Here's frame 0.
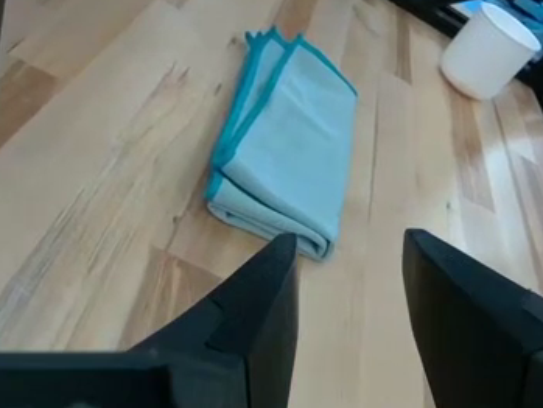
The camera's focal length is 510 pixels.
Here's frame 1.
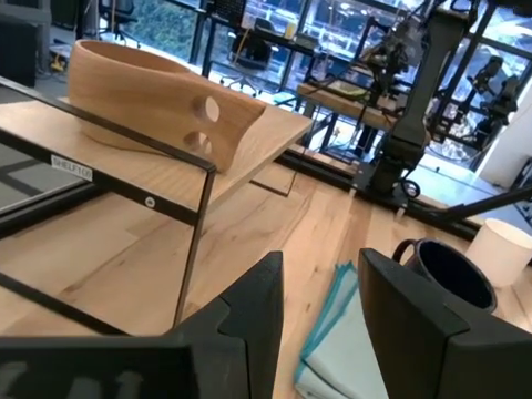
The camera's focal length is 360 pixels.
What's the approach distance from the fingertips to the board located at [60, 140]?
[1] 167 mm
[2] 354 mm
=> [1]
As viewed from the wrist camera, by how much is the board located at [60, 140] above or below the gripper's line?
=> Up by 9 mm.
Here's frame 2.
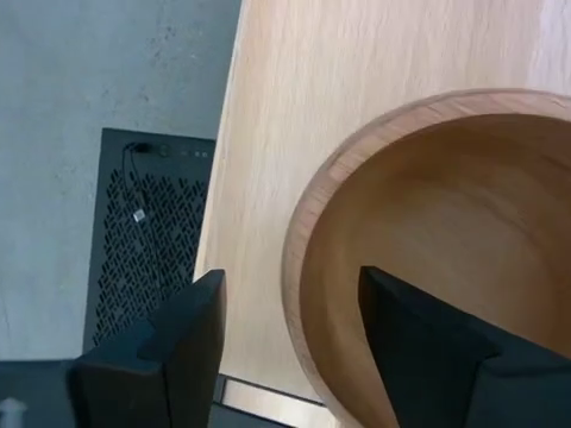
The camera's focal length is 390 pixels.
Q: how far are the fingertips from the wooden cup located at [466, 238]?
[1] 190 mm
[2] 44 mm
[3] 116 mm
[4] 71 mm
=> [4]
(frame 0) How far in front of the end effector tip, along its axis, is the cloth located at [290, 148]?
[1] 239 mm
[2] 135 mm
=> [1]
